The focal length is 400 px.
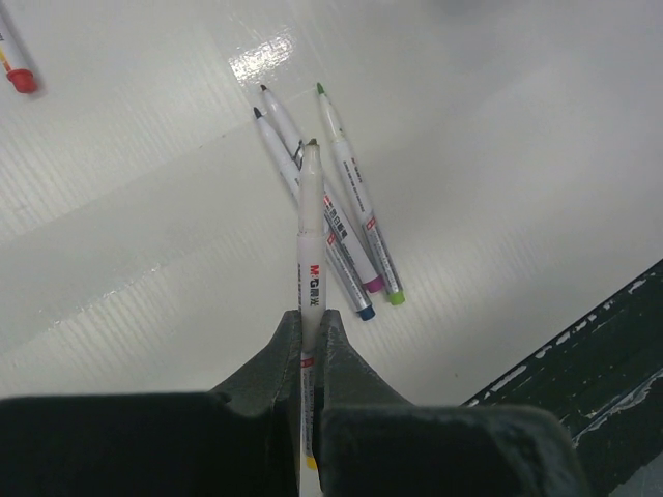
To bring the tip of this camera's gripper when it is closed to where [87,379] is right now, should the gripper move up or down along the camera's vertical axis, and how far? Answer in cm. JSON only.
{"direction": "down", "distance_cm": 4.1}

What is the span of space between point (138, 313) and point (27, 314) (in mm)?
52

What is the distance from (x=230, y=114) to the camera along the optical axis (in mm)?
221

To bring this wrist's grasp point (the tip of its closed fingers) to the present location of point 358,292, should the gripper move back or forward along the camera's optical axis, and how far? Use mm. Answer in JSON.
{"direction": "forward", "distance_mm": 80}

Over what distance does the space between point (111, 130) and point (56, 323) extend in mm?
103

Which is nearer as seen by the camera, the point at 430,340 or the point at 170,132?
the point at 170,132

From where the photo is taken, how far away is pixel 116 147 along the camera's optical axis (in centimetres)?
20.9

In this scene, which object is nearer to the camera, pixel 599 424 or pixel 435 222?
pixel 435 222

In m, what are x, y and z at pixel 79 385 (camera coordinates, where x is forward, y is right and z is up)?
(0.206, -0.133, -0.069)

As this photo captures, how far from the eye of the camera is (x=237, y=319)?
22.2 centimetres

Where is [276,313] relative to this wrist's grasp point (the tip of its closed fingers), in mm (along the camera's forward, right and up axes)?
(79, -26, -10)

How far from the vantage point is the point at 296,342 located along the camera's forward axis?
0.364ft

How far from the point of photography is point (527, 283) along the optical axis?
0.856 ft

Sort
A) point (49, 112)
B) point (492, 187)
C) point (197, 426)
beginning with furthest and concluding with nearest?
point (492, 187)
point (49, 112)
point (197, 426)

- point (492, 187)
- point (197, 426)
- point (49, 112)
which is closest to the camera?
point (197, 426)

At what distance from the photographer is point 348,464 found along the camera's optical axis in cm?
3.1

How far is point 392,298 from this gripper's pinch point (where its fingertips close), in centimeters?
9.5

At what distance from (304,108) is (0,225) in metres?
0.167

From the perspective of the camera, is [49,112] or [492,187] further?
[492,187]

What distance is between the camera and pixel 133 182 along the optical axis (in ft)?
0.691

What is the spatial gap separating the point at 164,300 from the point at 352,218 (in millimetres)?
113

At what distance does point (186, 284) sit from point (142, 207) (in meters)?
0.047

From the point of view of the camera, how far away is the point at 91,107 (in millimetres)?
207

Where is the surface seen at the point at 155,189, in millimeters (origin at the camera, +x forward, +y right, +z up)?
(213, -96, 33)

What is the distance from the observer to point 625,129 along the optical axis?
277 millimetres

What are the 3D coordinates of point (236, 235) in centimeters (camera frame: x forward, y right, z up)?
(22.2, -5.5, 0.9)

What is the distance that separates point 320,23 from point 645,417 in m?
0.337
